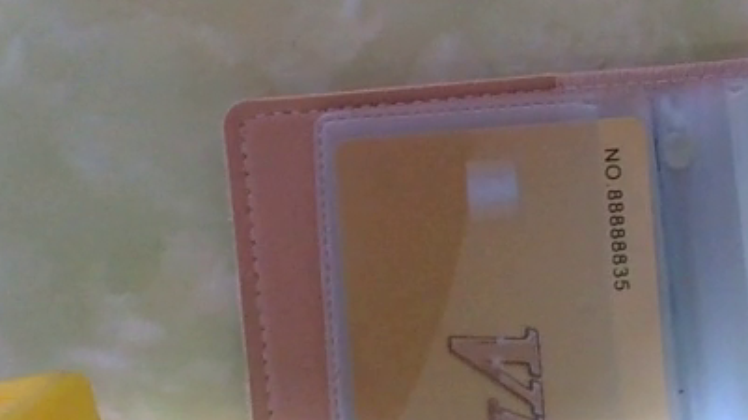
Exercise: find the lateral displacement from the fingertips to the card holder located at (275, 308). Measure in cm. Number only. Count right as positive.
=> -3.3
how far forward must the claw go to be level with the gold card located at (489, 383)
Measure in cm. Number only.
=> 2.3
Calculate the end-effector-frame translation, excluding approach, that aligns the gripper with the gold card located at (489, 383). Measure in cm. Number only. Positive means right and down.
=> [+0.5, +2.8]
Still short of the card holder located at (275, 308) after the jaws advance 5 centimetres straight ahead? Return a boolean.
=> false
